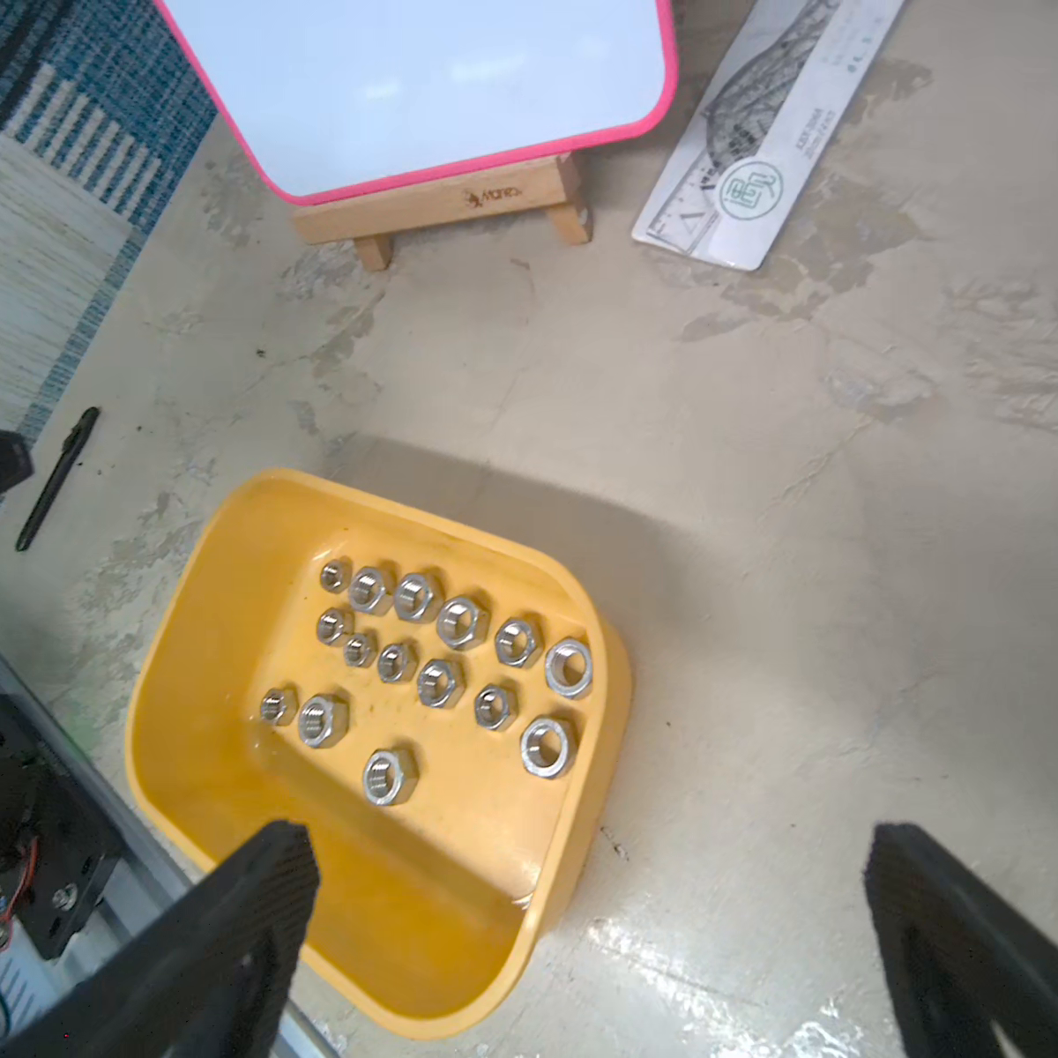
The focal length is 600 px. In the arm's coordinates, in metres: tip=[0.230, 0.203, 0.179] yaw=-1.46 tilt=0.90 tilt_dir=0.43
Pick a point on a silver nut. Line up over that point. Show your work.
Silver nut: pixel (549, 740)
Going straight down, the gripper lands at: (745, 815)
Offset right in the picture ≈ -0.088 m
Offset up in the picture ≈ 0.028 m
Picture right, in the arm's axes = (cos(yaw), sin(yaw)) = (cos(-1.46), sin(-1.46)) = (0.111, -0.994)
Picture up, in the arm's axes = (-sin(yaw), cos(yaw)) = (0.994, 0.111)
Move = offset right * picture right + offset up * picture up = -0.088 * (0.111, -0.994) + 0.028 * (0.994, 0.111) = (0.018, 0.091) m
New position = tip + move = (0.230, 0.203) + (0.018, 0.091) = (0.248, 0.294) m
Length of the move = sqrt(0.018^2 + 0.091^2) = 0.093 m
Lined up already (within 0.02 m)? 0.093 >= 0.02, so no
